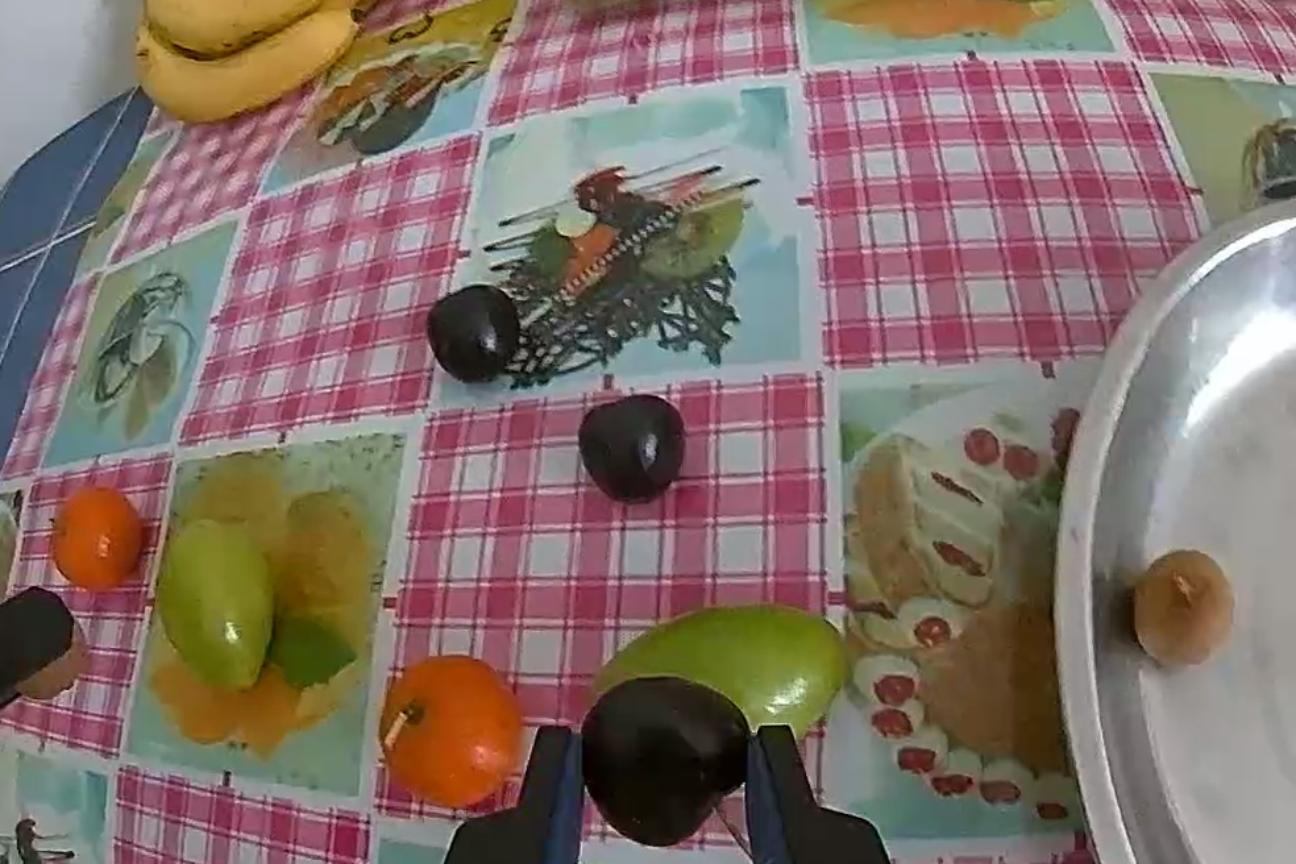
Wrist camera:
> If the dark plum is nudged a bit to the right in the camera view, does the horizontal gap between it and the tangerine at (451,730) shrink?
No
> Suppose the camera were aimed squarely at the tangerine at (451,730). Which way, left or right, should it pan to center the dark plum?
Right
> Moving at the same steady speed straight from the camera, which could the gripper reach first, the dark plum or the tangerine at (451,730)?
The dark plum
